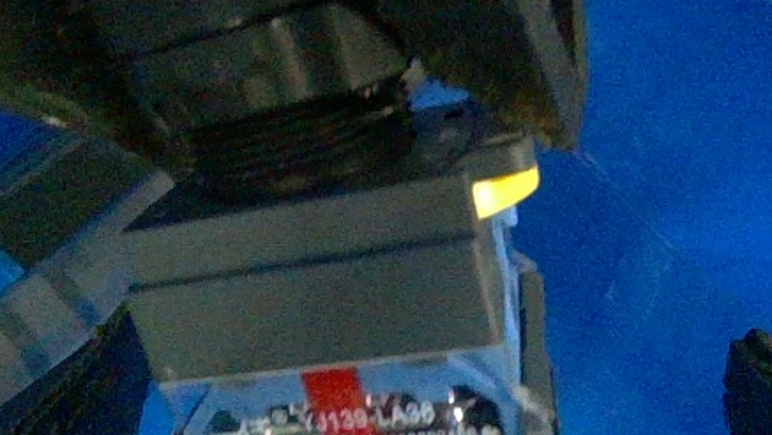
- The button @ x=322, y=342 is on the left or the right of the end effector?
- left
